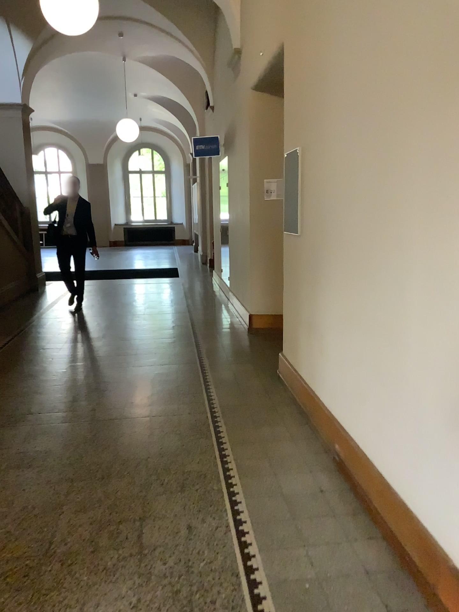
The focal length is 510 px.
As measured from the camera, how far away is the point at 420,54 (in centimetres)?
182

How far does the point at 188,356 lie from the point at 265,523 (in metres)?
2.74

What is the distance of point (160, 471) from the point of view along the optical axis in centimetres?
281

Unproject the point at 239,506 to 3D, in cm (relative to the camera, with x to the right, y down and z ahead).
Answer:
(5, 100, 245)

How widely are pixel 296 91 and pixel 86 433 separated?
2.75 m

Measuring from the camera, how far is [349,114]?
2.56m

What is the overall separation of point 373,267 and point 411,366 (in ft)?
1.76

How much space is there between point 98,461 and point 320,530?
1.34 meters

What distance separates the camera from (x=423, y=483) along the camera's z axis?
196 cm

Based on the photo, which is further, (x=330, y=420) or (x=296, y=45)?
(x=296, y=45)

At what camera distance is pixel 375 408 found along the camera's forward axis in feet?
7.88

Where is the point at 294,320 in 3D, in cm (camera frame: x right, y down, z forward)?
(50, 16, 388)

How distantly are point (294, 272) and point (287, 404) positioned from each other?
0.98 metres

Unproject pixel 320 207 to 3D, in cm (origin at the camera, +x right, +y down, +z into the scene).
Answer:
(57, -56, 312)

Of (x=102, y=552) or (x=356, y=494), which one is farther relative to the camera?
(x=356, y=494)

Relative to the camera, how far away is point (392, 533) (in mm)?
2156

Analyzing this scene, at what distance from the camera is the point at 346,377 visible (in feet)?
9.17

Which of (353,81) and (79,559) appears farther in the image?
(353,81)

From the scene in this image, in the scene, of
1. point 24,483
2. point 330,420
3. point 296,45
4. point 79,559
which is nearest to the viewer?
point 79,559

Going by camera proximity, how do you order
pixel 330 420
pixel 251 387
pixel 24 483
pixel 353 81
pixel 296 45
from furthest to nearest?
pixel 251 387 > pixel 296 45 > pixel 330 420 > pixel 24 483 > pixel 353 81

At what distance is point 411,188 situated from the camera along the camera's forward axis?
1.95 meters

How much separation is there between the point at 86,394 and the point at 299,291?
184cm

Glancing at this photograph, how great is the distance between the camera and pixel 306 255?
3484 mm
